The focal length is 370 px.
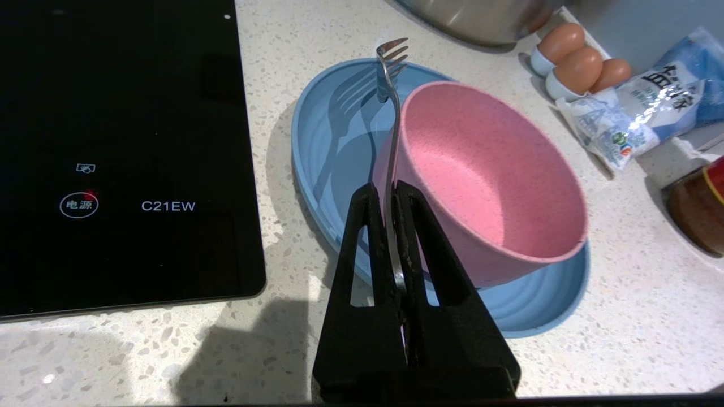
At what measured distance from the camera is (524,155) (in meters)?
0.23

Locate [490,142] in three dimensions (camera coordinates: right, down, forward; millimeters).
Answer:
(85, -42, 240)

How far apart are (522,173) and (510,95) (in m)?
0.19

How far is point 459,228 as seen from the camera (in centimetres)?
15.1

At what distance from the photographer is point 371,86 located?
0.27 m

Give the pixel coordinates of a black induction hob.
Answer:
(119, 152)

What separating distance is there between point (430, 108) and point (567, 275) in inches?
5.31

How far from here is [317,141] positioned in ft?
0.74

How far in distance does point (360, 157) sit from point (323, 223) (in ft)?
0.26

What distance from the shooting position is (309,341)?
162mm

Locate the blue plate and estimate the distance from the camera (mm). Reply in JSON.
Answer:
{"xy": [334, 147], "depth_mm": 234}

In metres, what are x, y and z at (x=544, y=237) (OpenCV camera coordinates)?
(0.106, 0.018, 0.211)

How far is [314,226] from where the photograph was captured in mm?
198

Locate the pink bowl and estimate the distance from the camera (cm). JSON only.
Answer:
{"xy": [492, 170], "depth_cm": 24.7}

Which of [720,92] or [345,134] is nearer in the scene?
[345,134]

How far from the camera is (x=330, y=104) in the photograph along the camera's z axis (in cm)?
23.8

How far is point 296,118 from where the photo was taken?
0.649ft

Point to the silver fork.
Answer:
(390, 85)

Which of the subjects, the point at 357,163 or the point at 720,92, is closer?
the point at 357,163

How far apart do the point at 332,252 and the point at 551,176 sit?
0.14 m
